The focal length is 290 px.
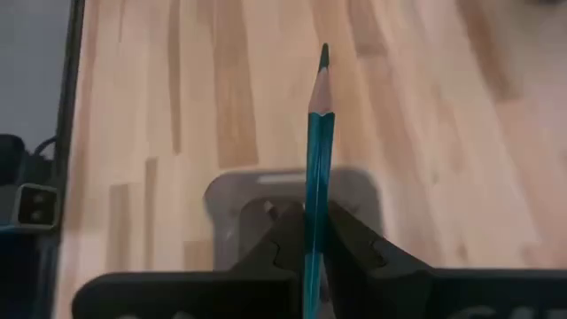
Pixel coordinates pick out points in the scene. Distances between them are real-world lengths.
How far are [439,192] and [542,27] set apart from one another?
0.784ft

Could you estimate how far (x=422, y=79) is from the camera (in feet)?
1.08

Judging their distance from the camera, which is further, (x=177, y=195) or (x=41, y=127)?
(x=41, y=127)

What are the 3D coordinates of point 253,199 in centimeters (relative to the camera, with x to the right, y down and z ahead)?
(-3.1, 4.1, 29.7)

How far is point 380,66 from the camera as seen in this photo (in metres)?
0.34

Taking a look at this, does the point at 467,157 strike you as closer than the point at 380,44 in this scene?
Yes

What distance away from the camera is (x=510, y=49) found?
33.0cm

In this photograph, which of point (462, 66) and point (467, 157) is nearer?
point (467, 157)

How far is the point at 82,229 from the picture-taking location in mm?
319

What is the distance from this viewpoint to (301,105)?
0.34 meters

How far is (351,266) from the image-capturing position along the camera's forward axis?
0.237 ft

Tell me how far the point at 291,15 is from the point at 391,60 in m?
0.14

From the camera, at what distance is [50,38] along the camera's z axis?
0.40 m

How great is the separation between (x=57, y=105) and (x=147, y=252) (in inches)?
9.20

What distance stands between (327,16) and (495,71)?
0.21 meters

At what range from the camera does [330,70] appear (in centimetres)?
34.4

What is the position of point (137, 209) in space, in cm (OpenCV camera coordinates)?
(-16.4, 5.5, 31.9)
